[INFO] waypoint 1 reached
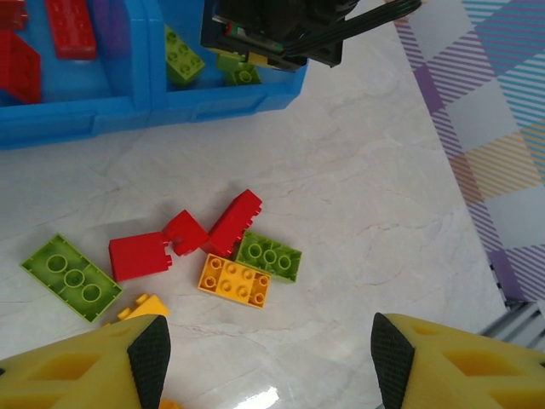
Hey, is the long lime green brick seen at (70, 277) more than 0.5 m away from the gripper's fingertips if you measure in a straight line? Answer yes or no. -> No
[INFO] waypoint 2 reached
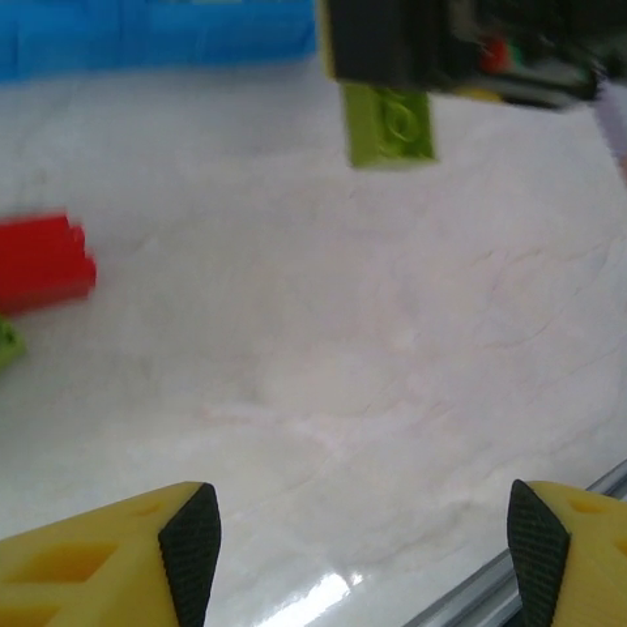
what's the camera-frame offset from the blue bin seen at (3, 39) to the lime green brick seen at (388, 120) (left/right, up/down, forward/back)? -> Right by 0.162 m, down by 0.041 m, back by 0.016 m
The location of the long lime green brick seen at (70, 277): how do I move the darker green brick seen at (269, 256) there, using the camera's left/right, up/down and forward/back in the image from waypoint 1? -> Left by 0.145 m, down by 0.004 m, back by 0.081 m
